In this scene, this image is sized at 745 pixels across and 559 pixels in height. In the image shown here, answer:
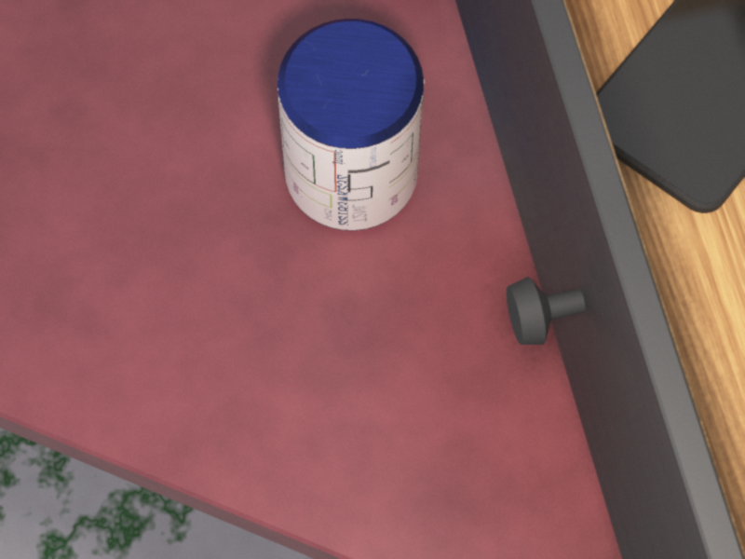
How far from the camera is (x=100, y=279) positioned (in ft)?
3.220

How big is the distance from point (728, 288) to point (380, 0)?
0.335 meters

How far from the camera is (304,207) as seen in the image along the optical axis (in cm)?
98.4

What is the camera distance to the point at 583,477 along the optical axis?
942 mm

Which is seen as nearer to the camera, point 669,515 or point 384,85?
point 669,515

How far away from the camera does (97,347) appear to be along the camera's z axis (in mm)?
967

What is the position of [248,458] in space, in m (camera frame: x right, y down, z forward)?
(-0.065, 0.094, 0.944)

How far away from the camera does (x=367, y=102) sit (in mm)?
900

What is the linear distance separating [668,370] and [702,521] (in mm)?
55

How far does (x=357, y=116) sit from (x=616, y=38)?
0.444 ft

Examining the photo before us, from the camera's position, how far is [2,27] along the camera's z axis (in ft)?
3.412

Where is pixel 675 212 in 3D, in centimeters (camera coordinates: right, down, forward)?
(13.7, -3.0, 81.6)

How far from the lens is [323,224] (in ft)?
3.249

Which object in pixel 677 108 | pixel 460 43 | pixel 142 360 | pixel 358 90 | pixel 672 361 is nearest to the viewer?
pixel 672 361

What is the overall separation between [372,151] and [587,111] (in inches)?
9.48

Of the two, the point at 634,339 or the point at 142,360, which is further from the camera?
the point at 142,360

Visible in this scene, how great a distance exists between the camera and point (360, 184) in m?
0.934

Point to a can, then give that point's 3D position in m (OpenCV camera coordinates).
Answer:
[350,122], at (-0.011, -0.078, 0.896)
